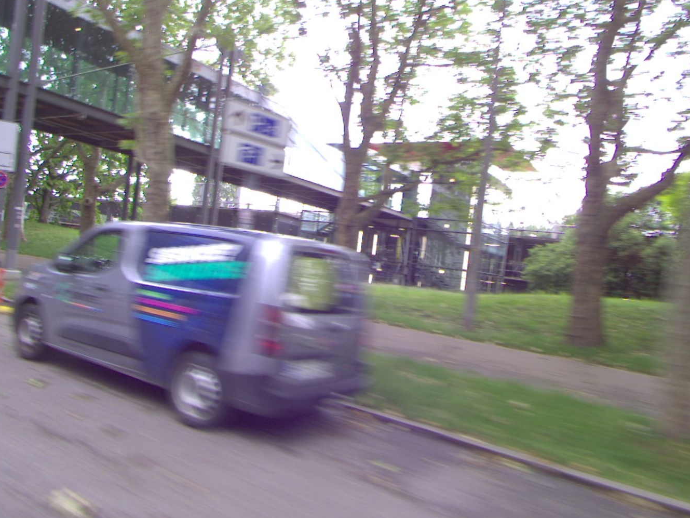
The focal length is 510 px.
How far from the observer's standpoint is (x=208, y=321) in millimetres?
4576

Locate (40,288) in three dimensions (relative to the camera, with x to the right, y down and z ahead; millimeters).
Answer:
(-3583, 337, 6154)

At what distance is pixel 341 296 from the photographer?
16.3 feet

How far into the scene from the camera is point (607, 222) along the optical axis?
11.8 m

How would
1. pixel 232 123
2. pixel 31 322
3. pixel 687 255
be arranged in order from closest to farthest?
1. pixel 687 255
2. pixel 31 322
3. pixel 232 123

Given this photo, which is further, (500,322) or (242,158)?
(500,322)

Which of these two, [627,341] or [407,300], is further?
[407,300]

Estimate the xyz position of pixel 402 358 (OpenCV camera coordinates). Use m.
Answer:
(0.94, 1.56, 8.29)

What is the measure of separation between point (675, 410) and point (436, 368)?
11.0ft

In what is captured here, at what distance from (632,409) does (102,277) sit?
23.9 ft

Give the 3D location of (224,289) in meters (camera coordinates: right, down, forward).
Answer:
(-1.08, 0.26, 4.60)

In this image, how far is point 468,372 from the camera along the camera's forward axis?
25.7 feet

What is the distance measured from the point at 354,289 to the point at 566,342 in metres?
8.79

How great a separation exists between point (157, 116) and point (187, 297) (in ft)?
21.1

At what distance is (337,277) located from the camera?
5029 mm

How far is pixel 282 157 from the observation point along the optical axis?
8.76 m

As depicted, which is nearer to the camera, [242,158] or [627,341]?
[242,158]

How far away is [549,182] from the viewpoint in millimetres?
19053

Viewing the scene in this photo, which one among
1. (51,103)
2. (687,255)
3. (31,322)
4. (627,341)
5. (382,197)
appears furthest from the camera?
(382,197)

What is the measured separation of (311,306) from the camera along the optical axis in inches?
182

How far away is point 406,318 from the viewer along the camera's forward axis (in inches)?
570

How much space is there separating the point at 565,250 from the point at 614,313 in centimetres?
1260

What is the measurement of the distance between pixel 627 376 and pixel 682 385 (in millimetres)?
5040
